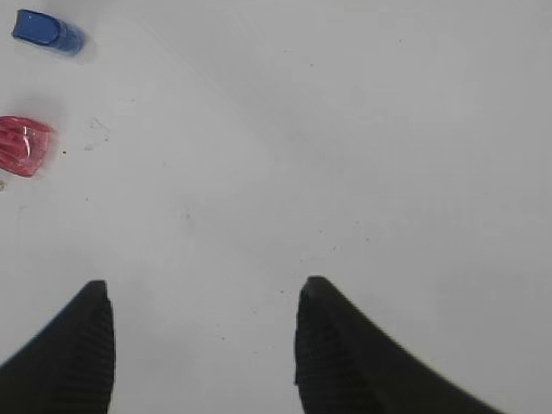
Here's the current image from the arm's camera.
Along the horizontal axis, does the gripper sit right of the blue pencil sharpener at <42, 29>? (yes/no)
Yes.
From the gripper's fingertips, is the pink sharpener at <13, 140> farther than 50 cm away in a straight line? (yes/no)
No.
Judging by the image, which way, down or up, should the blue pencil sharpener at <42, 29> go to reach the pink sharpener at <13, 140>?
down
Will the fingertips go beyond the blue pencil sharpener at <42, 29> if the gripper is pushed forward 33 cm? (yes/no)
Yes.
